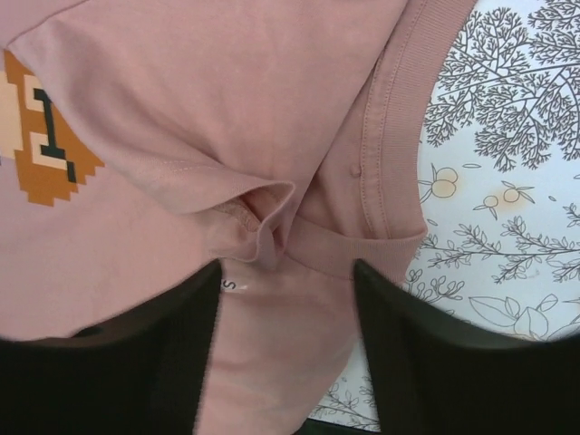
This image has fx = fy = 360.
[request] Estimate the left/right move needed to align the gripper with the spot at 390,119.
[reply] right 49 millimeters
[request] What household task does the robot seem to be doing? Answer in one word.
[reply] Folding
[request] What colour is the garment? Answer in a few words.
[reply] Dusty pink
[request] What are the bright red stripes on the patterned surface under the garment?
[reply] The patterned surface has no red stripes; it is white with line drawings of plants.
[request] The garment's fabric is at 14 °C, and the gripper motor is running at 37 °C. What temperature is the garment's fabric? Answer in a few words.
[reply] 14 °C
